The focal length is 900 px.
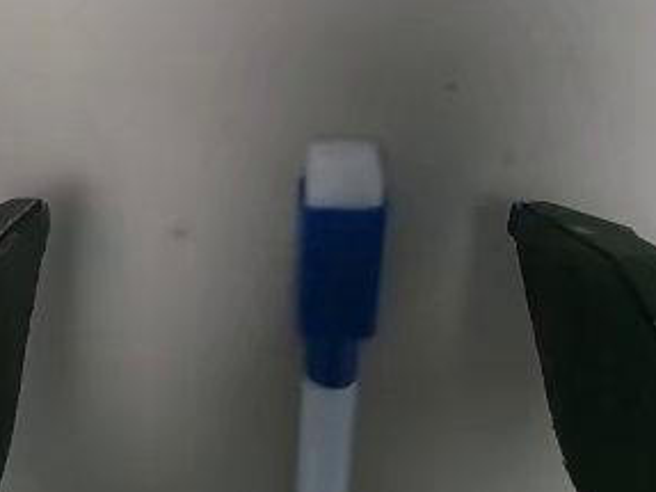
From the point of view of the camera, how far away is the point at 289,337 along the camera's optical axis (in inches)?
6.02

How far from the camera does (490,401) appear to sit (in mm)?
164

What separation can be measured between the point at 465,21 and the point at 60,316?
7.9 cm

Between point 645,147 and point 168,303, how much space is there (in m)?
0.077

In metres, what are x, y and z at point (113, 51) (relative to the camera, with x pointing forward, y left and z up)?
(0.125, 0.031, 0.028)

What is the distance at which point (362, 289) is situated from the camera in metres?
0.141

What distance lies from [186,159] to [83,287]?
0.028 m

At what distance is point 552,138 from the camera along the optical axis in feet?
0.458

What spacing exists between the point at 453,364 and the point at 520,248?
1.30 inches

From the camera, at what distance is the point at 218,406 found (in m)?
0.159

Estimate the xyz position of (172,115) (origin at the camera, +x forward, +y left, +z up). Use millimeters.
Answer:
(131, 23, 19)

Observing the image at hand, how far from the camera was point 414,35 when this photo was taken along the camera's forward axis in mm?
129

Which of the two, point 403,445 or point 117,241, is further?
point 403,445

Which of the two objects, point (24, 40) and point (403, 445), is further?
point (403, 445)

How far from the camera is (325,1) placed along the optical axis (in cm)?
12.5

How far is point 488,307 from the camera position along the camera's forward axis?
154mm

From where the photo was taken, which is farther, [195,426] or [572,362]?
[195,426]
